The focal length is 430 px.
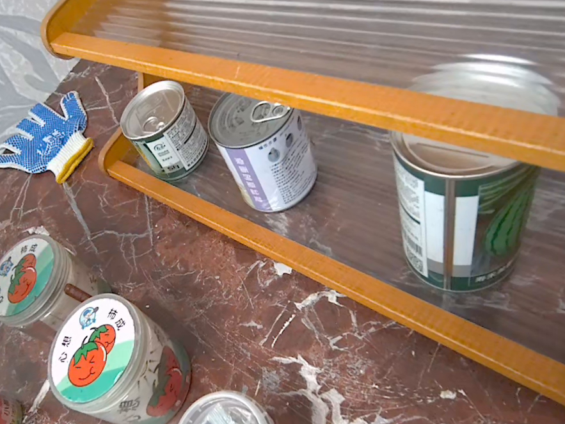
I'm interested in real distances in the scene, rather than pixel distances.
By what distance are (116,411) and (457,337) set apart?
0.792 ft

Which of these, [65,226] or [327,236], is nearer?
[327,236]

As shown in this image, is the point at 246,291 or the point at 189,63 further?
the point at 246,291

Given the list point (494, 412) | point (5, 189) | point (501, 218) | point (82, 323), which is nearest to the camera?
point (501, 218)

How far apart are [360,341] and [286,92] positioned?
181mm

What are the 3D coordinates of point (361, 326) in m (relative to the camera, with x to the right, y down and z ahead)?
(0.059, 0.084, 0.341)

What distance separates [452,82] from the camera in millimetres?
246

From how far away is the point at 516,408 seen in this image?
287 millimetres

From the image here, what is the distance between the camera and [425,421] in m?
0.295

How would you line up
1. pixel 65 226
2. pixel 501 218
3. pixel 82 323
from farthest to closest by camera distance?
pixel 65 226, pixel 82 323, pixel 501 218

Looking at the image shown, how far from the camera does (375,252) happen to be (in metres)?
0.370

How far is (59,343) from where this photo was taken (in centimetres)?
30.6

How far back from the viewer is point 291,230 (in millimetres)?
406

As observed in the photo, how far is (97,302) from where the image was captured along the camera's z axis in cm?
31.7

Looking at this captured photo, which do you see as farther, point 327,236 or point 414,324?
point 327,236

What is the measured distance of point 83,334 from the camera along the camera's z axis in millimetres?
305

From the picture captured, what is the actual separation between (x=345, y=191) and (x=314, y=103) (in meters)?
0.164

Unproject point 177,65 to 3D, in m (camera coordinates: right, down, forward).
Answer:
(-0.078, -0.098, 0.318)

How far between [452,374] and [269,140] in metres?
0.204

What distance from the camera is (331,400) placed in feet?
1.039

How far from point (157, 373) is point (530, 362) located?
246mm

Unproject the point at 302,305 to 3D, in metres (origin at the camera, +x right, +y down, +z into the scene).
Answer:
(0.015, 0.075, 0.365)

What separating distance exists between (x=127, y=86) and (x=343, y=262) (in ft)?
1.426
